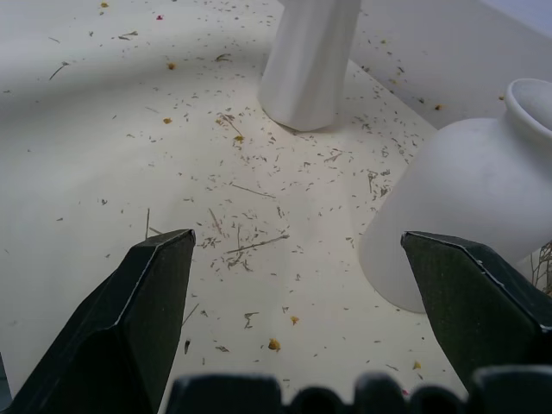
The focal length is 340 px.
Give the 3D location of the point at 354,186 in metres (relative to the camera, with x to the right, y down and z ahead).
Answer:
(0.069, -0.017, 0.285)

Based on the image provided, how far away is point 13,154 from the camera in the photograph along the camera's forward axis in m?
0.245

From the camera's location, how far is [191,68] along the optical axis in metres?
0.346

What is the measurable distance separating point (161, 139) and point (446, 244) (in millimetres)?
246

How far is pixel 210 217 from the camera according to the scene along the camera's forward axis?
0.243m

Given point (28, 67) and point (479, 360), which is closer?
point (479, 360)

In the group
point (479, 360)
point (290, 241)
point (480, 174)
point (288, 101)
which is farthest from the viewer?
point (288, 101)

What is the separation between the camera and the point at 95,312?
0.197 ft

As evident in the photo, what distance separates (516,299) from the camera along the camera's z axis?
62 millimetres

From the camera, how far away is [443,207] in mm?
163

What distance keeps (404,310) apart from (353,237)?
61 mm

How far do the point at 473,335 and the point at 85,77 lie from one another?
35.1cm

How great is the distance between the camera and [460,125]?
0.170m

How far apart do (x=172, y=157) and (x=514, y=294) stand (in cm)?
24.7

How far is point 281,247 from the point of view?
0.783ft

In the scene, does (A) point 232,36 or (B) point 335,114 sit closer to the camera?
(B) point 335,114

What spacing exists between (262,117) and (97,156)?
0.472 feet

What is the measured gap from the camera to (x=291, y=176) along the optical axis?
0.280 metres

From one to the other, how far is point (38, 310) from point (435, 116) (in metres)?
0.385

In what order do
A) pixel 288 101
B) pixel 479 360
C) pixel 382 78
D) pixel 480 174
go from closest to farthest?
pixel 479 360
pixel 480 174
pixel 288 101
pixel 382 78

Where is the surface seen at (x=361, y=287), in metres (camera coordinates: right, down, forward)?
(0.060, 0.054, 0.230)

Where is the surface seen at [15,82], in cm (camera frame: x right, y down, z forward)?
(-21.9, -10.6, 29.0)
